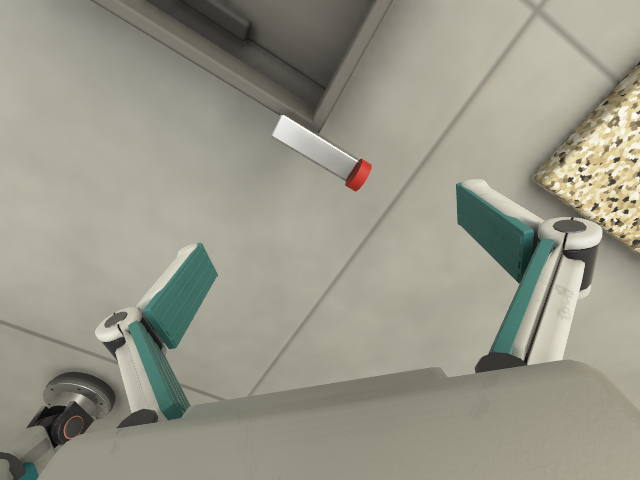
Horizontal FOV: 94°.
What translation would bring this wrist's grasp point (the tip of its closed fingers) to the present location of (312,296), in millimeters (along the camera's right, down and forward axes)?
(-14, 76, 207)

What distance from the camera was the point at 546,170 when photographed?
0.941ft

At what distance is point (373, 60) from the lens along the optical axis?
25.8 centimetres

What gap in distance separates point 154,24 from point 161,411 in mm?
193

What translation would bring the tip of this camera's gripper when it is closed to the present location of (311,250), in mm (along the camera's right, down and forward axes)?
(-14, 17, 176)

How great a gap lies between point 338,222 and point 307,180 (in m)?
0.058

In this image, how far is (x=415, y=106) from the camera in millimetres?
275

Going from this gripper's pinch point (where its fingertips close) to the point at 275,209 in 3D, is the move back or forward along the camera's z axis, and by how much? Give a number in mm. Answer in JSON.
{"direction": "forward", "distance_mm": 152}

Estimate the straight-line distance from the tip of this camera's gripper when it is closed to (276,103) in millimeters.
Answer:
86

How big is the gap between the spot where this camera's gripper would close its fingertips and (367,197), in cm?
15.7

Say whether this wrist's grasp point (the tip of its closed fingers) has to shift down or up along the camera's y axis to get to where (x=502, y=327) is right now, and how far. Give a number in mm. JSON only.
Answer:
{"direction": "down", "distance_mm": 26}

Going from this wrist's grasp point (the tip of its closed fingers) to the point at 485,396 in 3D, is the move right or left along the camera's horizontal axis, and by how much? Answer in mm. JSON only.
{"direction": "right", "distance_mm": 21}

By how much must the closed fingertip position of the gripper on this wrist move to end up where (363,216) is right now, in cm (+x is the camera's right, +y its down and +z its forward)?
(4.3, -2.1, 15.5)

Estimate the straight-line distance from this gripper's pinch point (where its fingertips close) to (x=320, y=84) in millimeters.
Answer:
154

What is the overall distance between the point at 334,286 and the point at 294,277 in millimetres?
51

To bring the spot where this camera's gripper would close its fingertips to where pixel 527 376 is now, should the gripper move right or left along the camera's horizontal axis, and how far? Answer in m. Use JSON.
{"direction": "right", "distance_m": 0.028}

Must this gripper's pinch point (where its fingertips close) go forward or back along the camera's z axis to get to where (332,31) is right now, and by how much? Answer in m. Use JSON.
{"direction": "forward", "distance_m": 0.051}

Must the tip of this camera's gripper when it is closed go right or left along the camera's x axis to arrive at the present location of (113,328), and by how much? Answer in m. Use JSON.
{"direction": "left", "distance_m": 0.085}

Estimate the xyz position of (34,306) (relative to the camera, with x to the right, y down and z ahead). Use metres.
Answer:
(-0.375, 0.087, 0.394)

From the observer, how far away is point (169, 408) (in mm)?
81
